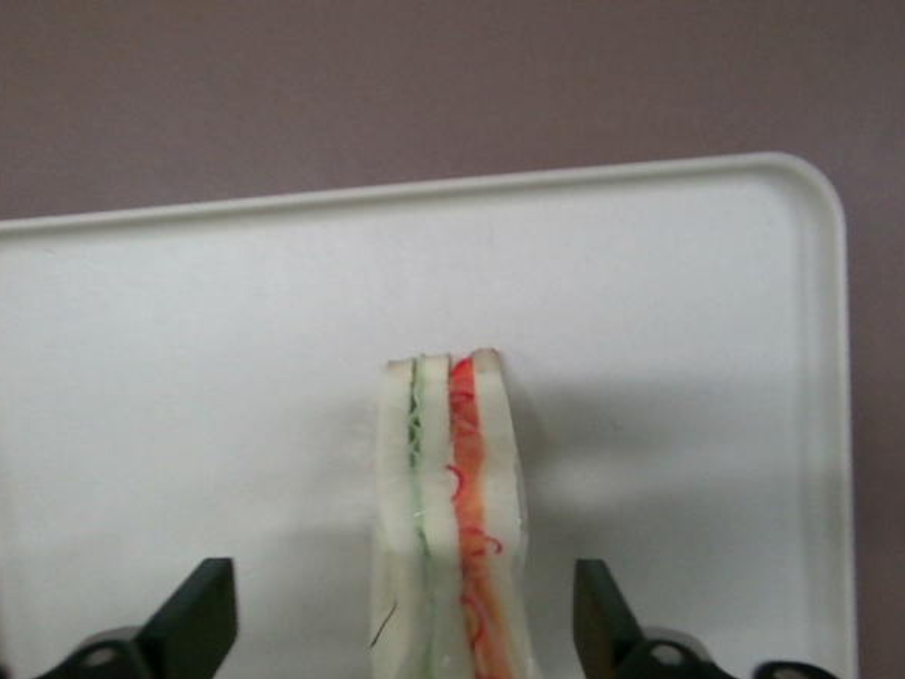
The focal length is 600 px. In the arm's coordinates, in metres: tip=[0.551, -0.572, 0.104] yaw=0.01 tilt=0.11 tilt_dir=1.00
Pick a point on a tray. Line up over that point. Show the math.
Tray: pixel (188, 386)
Spot straight below the gripper: (410, 557)
Gap right in the image ≈ -0.092 m
Gap up in the image ≈ 0.044 m
Image right, in the arm's axes = (cos(yaw), sin(yaw)) = (cos(0.01), sin(0.01)) = (1.000, 0.010)
Image up, in the arm's axes = (-sin(yaw), cos(yaw)) = (-0.010, 1.000)
Move = gap right · image right + gap up · image up = -0.092 · (1.000, 0.010) + 0.044 · (-0.010, 1.000) = (-0.092, 0.043) m
Target = tip + move = (0.551, -0.572) + (-0.092, 0.043) = (0.459, -0.529) m
Distance to move = √((-0.092)² + 0.043²) = 0.102 m
Lined up before moving (within 0.02 m)? 0.102 ≥ 0.02, so no
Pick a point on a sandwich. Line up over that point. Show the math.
Sandwich: pixel (450, 540)
Spot straight below the gripper: (410, 557)
Gap right in the image ≈ 0.012 m
Gap up in the image ≈ 0.004 m
Image right, in the arm's axes = (cos(yaw), sin(yaw)) = (cos(0.01), sin(0.01)) = (1.000, 0.010)
Image up, in the arm's axes = (-sin(yaw), cos(yaw)) = (-0.010, 1.000)
Move = gap right · image right + gap up · image up = 0.012 · (1.000, 0.010) + 0.004 · (-0.010, 1.000) = (0.012, 0.004) m
Target = tip + move = (0.551, -0.572) + (0.012, 0.004) = (0.563, -0.568) m
Distance to move = √(0.012² + 0.004²) = 0.013 m
Lined up before moving (within 0.02 m)? 0.013 < 0.02, so yes
